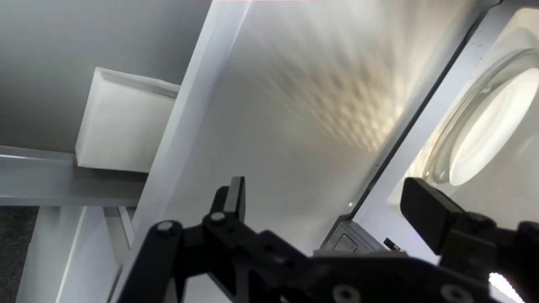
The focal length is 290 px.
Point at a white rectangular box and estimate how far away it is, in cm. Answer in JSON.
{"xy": [121, 121], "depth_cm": 34.6}
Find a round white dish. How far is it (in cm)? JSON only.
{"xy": [492, 126], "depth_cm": 46.2}
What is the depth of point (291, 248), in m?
0.09
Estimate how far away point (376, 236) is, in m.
0.40
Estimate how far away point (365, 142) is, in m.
0.38
